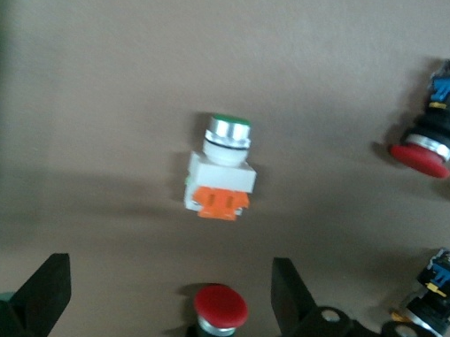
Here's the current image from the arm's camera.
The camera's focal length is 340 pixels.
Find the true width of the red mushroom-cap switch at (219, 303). 37 millimeters
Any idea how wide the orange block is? 19 millimeters
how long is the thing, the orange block 33 millimeters
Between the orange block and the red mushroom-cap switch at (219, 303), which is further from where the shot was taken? The red mushroom-cap switch
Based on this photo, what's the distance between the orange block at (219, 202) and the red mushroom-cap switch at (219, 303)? 85 millimeters
